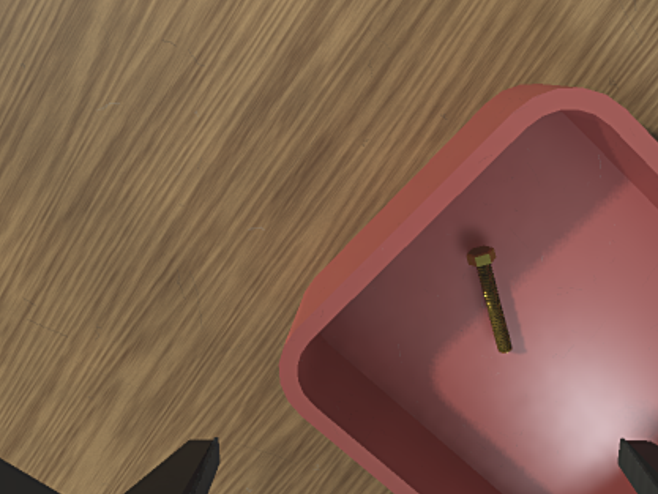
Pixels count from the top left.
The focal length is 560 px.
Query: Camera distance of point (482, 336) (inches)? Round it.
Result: 9in
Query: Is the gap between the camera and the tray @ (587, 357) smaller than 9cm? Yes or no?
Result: no
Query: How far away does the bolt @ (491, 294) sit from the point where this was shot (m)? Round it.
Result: 0.21m
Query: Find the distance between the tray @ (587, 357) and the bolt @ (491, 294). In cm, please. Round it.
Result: 5cm
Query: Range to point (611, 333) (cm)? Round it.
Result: 22cm
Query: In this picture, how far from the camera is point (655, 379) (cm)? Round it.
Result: 22cm
